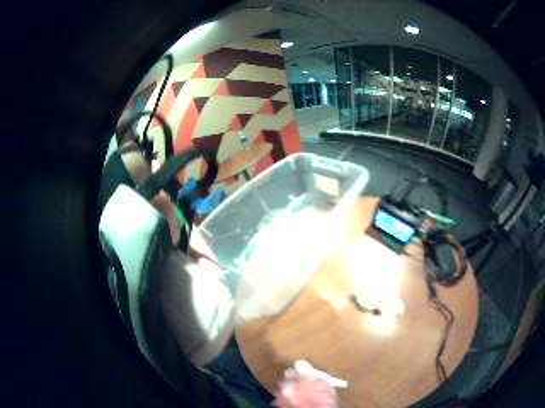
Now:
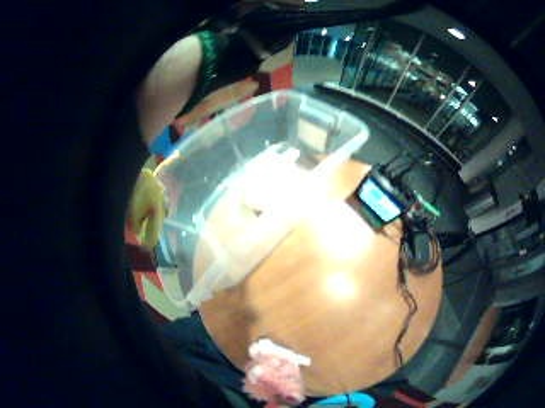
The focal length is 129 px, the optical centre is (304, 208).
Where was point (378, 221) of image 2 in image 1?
[398, 244]
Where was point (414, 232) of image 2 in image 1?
[433, 245]
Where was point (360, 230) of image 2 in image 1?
[382, 256]
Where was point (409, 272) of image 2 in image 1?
[439, 285]
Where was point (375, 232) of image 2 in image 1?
[397, 254]
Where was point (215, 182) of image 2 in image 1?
[252, 231]
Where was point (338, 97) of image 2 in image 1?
[342, 139]
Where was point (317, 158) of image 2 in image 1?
[333, 201]
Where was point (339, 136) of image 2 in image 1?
[347, 182]
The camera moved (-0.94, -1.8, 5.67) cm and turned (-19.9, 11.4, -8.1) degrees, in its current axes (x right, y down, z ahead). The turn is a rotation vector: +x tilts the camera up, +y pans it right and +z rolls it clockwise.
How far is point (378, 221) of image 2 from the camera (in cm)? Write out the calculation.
Same point in image 1: (398, 244)
Lens distortion: too large to triangulate
Estimated depth ≈ 29.6 cm
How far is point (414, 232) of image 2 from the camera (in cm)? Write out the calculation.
Same point in image 1: (433, 245)
Lens distortion: too large to triangulate
Estimated depth ≈ 28.9 cm
